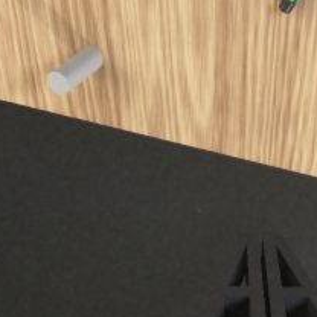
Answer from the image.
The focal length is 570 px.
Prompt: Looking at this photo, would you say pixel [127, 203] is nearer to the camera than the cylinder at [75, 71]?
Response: no

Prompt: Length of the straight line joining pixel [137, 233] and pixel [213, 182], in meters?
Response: 0.337

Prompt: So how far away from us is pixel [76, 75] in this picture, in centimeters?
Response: 41.5

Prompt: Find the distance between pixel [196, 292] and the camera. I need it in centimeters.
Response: 161.3

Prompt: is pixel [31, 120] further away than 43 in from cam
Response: yes

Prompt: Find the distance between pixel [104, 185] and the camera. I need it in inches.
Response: 60.6

